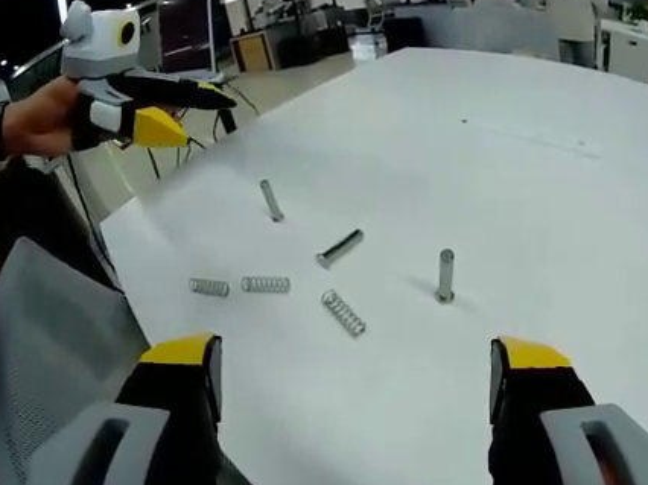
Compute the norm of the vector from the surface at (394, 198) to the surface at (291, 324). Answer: I get 20.4 centimetres.
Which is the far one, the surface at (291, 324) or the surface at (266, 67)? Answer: The surface at (266, 67), I'd say.
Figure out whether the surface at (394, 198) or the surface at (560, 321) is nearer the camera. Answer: The surface at (560, 321) is in front.
